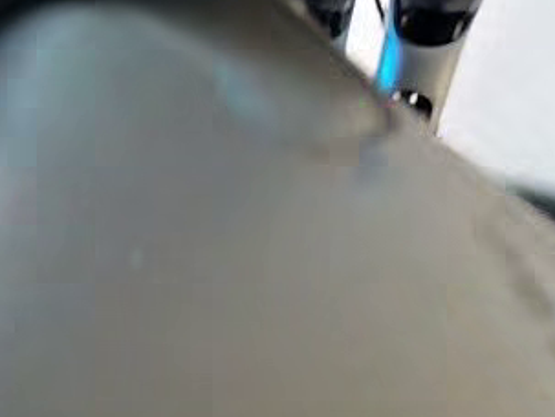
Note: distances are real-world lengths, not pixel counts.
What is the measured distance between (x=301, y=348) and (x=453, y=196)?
0.039 m

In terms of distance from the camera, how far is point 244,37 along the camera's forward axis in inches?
2.62

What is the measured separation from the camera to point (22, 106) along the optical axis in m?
0.054

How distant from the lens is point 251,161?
6.3 centimetres

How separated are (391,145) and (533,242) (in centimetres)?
3.3

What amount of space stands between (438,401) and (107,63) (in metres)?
0.048

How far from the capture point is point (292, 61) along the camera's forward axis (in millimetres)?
70

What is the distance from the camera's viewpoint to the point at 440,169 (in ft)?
0.285

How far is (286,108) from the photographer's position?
0.222 feet

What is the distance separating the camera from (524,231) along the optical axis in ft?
0.315

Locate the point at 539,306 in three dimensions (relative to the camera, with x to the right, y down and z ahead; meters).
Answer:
(0.036, 0.014, 0.086)

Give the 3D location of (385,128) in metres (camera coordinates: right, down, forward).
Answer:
(0.014, -0.010, 0.080)

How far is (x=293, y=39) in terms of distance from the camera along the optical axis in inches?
2.82

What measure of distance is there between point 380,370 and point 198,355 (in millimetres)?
19

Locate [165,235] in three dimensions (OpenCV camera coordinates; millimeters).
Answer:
(-11, 2, 55)

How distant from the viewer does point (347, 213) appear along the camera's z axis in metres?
0.068
